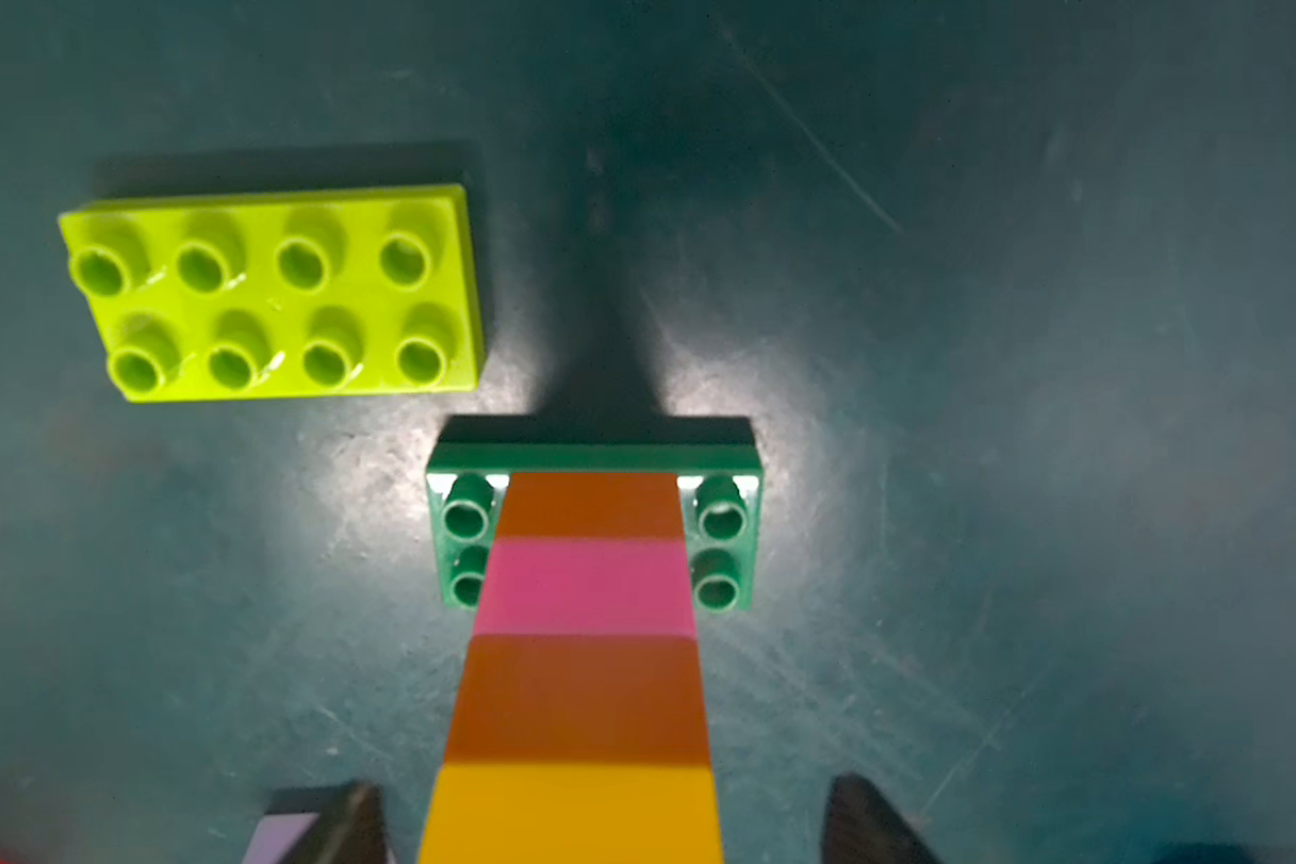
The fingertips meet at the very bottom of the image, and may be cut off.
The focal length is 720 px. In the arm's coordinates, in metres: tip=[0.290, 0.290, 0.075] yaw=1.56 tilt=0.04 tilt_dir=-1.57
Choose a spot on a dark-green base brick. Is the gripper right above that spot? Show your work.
Dark-green base brick: pixel (465, 511)
Where the gripper would land: (601, 533)
Offset right in the picture: about -0.027 m
Offset up in the picture: about 0.011 m
Picture right, in the arm's axes = (cos(yaw), sin(yaw)) = (cos(1.56), sin(1.56)) = (0.011, 1.000)
Picture up, in the arm's axes = (-sin(yaw), cos(yaw)) = (-1.000, 0.011)
Move = offset right * picture right + offset up * picture up = -0.027 * (0.011, 1.000) + 0.011 * (-1.000, 0.011) = (-0.011, -0.027) m
Target = tip + move = (0.290, 0.290) + (-0.011, -0.027) = (0.279, 0.263) m
Distance to move = sqrt((-0.011)^2 + (-0.027)^2) = 0.029 m
Lined up (within 0.02 m)? 0.029 >= 0.02, so no
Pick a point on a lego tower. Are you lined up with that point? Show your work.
Lego tower: pixel (577, 677)
Where the gripper would land: (601, 533)
Offset right in the picture: about -0.002 m
Offset up in the picture: about 0.021 m, after correcting for the viewing angle (in raw pixels, the point is below the landing spot)
Picture right, in the arm's axes = (cos(yaw), sin(yaw)) = (cos(1.56), sin(1.56)) = (0.011, 1.000)
Picture up, in the arm's axes = (-sin(yaw), cos(yaw)) = (-1.000, 0.011)
Move = offset right * picture right + offset up * picture up = -0.002 * (0.011, 1.000) + 0.021 * (-1.000, 0.011) = (-0.021, -0.002) m
Target = tip + move = (0.290, 0.290) + (-0.021, -0.002) = (0.269, 0.288) m
Distance to move = sqrt((-0.021)^2 + (-0.002)^2) = 0.021 m
Lined up (within 0.02 m)? 0.021 >= 0.02, so no
